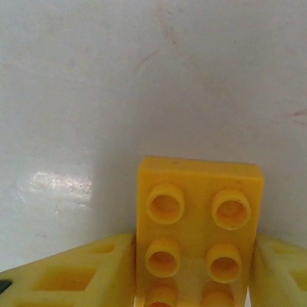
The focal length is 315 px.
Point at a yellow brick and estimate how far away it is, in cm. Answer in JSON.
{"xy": [198, 225], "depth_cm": 8.1}
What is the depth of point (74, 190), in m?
0.091
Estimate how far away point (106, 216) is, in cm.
9.3
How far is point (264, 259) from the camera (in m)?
0.076
